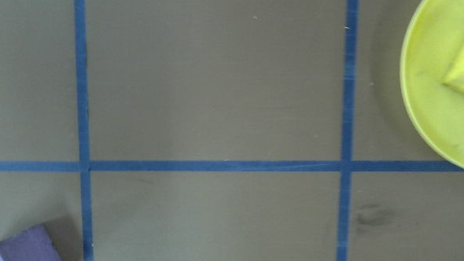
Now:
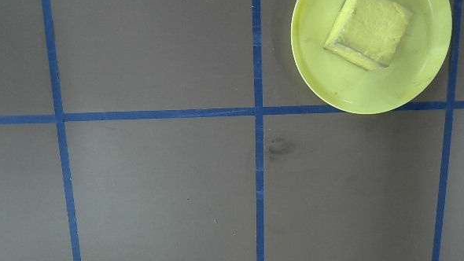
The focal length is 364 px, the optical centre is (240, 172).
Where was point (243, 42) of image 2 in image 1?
[329, 74]
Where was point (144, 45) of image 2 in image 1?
[198, 77]
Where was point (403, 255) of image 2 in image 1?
out of view
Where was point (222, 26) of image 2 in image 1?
[302, 53]
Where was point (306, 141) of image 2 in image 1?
[410, 210]
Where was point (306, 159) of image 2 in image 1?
[409, 234]
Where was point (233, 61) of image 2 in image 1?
[314, 99]
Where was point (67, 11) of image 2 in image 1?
[104, 32]
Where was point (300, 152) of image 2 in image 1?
[402, 225]
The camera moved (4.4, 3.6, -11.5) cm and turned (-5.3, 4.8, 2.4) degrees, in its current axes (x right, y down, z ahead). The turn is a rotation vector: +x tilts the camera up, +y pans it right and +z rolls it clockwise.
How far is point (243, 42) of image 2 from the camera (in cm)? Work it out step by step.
Match in image 1: (329, 74)
Lens distortion: small
Corrected for the turn = (329, 74) rotated by (5.3, -4.8, -2.4) degrees = (295, 36)
Shift in x = 295 - 243 = 52 px
Pixels from centre = 295 - 240 = 55 px
Depth = (focal length * move right - pixels from centre * move ahead) / shift = (364 * 4.4 - 55 * (-11.5)) / 52 = (1601.6 - (-632.5)) / 52 = 2234.1 / 52 = 43.0 cm
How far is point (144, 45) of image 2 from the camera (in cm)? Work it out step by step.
Match in image 1: (198, 77)
Lens distortion: small
Corrected for the turn = (198, 77) rotated by (5.3, -4.8, -2.4) degrees = (160, 41)
Shift in x = 160 - 144 = 16 px
Pixels from centre = 160 - 240 = -80 px
Depth = (focal length * move right - pixels from centre * move ahead) / shift = (364 * 4.4 - (-80) * (-11.5)) / 16 = (1601.6 - 920) / 16 = 681.6 / 16 = 42.6 cm
